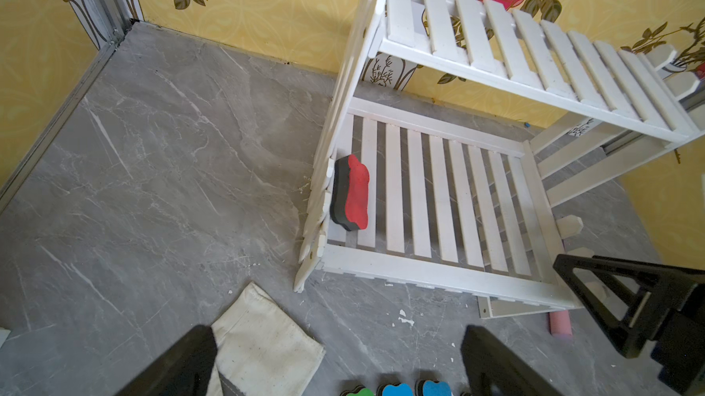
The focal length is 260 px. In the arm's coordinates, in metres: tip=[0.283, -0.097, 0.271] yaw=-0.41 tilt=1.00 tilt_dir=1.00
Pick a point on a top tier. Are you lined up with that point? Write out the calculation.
Top tier: pixel (615, 90)
Going straight down, the gripper lands at: (282, 347)
Gap right in the picture ≈ 0.216 m
Gap up in the picture ≈ 0.156 m
Picture right, in the arm's axes = (cos(yaw), sin(yaw)) = (cos(-0.41), sin(-0.41)) = (0.917, -0.399)
Picture up, in the arm's axes = (-sin(yaw), cos(yaw)) = (0.399, 0.917)
Move = gap right * picture right + gap up * picture up = 0.216 * (0.917, -0.399) + 0.156 * (0.399, 0.917) = (0.260, 0.057) m
New position = tip + move = (0.283, -0.097) + (0.260, 0.057) = (0.543, -0.040) m
Distance to move = sqrt(0.260^2 + 0.057^2) = 0.266 m
Lined up (within 0.02 m)? 0.266 >= 0.02, so no
